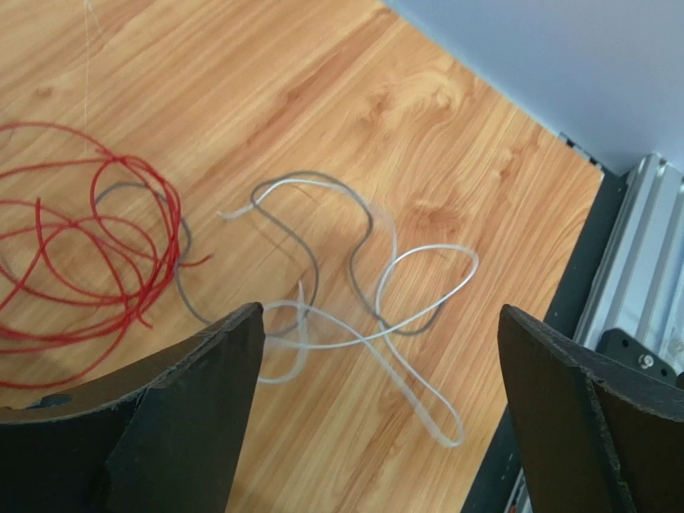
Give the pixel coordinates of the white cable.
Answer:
(378, 296)

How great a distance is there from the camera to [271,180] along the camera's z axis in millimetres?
329

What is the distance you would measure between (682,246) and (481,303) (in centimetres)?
23.6

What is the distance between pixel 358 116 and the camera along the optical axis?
14.48 inches

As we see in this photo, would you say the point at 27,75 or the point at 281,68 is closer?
the point at 27,75

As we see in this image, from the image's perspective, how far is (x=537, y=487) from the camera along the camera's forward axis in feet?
0.352

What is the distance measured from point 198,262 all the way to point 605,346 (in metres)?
0.302

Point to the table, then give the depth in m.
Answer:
(348, 85), 0.377 m

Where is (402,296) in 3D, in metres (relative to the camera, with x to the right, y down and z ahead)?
(0.043, 0.028, 0.322)

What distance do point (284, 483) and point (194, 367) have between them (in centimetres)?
19.7

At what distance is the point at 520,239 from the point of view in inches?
14.38

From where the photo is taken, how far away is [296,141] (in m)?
0.345

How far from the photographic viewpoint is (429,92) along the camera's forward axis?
397 millimetres

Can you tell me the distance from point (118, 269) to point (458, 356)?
223mm

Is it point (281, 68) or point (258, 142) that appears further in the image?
point (281, 68)

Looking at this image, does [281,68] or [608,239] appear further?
[608,239]

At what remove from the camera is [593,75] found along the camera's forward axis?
0.425 metres

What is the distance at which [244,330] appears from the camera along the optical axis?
0.131 meters

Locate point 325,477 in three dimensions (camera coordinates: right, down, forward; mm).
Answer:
(-9, 129, 269)
